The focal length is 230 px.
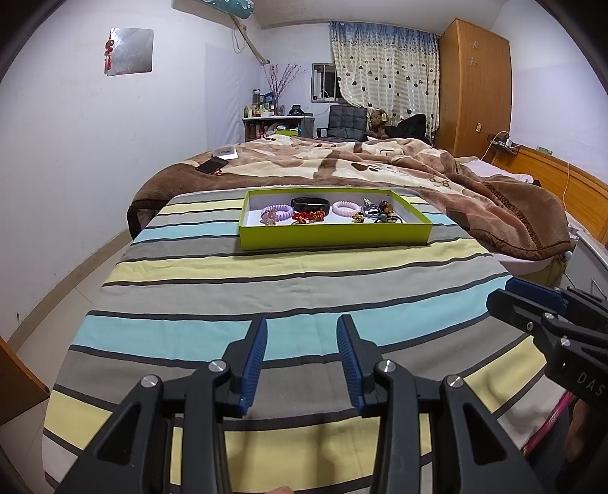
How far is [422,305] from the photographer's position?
0.708ft

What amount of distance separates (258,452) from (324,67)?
317.0 cm

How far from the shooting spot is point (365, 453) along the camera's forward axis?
0.10 m

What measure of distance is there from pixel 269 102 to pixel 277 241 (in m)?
2.91

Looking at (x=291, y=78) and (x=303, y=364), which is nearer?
(x=303, y=364)

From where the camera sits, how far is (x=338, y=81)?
206.6 centimetres

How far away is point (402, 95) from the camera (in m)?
1.99

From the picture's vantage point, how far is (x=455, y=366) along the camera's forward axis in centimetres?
15.1

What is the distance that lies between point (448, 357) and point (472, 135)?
214.8 centimetres

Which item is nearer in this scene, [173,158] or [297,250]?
[297,250]

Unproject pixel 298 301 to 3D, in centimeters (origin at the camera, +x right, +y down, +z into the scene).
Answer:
(-0.2, 3.9, 22.1)

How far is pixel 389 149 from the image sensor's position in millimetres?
1293

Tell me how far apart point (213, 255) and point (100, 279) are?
123.7 centimetres

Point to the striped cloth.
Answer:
(266, 289)

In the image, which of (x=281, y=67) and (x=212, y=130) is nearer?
(x=212, y=130)

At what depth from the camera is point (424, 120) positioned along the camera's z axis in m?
2.00

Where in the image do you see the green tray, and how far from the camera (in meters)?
(334,238), 0.297 meters

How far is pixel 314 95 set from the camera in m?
2.35

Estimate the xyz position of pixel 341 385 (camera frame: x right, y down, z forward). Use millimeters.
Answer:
(29, 89, 149)
